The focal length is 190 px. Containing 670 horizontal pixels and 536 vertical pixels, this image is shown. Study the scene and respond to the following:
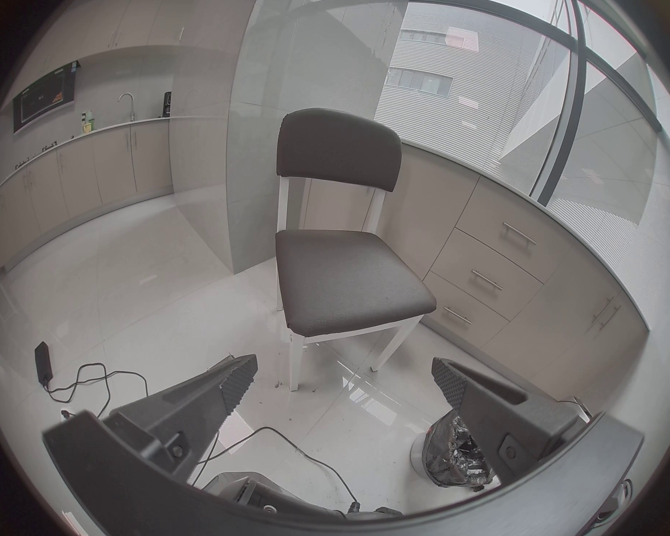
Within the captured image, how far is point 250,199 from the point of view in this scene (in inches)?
31.18

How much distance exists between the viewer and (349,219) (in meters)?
0.940

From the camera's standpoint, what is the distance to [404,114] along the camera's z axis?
0.989 metres

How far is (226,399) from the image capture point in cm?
6.4

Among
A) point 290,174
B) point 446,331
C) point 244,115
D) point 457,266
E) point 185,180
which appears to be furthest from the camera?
point 185,180

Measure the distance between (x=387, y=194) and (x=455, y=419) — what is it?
85.3cm

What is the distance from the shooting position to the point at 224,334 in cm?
68.6

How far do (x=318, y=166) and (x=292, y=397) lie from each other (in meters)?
0.744

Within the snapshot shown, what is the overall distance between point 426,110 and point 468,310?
3.990 feet

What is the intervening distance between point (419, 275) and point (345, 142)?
645mm

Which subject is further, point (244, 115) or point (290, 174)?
point (244, 115)

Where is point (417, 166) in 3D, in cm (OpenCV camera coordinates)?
(32.5, -40.5, 65.1)

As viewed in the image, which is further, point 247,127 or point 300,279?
point 247,127

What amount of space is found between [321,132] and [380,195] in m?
0.303

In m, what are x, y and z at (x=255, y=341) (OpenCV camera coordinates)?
(-0.322, 0.297, 0.703)

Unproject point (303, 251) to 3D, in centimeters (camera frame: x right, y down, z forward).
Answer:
(-8.3, -4.3, 48.6)

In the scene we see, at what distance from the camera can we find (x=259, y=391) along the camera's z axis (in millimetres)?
558

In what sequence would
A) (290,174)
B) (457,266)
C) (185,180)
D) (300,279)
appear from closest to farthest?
(300,279) → (290,174) → (457,266) → (185,180)

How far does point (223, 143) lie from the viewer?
56.9cm

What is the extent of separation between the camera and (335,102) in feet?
2.645

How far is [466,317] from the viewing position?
758 millimetres

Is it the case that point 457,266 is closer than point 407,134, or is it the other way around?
point 457,266

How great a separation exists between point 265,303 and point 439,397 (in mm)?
906
